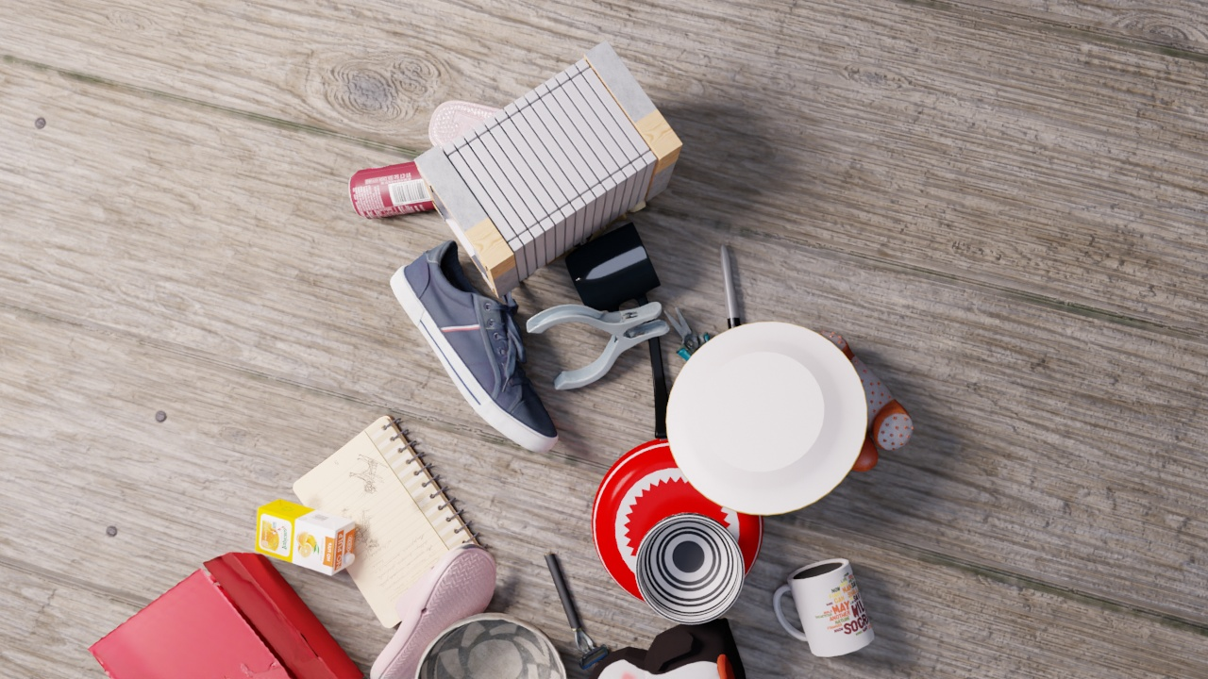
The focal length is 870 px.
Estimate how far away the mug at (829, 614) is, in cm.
101.9
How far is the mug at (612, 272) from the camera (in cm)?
106.1
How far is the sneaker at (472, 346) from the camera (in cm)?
105.7
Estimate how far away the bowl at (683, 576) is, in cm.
98.1
